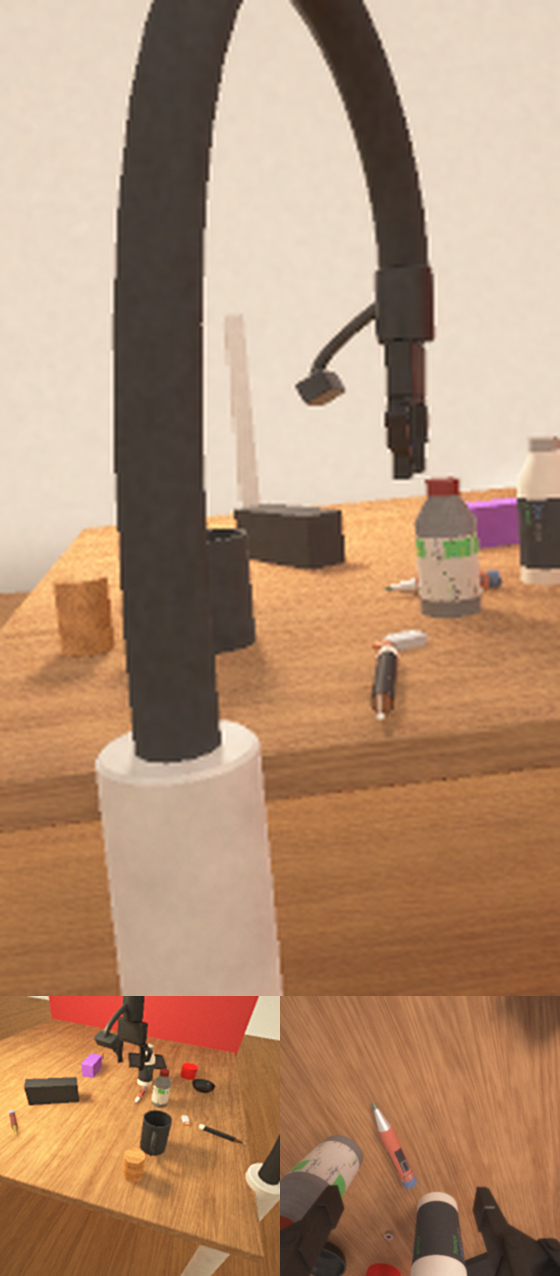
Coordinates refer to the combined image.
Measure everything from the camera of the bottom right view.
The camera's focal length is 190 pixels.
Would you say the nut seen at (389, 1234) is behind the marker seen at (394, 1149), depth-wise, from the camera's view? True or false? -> true
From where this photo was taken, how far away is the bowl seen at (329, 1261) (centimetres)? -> Close to 33.2 cm.
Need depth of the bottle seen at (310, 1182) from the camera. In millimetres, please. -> Roughly 152 mm.
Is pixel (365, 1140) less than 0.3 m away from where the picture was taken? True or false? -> true
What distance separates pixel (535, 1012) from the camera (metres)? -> About 0.156 m from the camera.
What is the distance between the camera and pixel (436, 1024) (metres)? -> Pixel (436, 1024) sits about 0.164 m away.
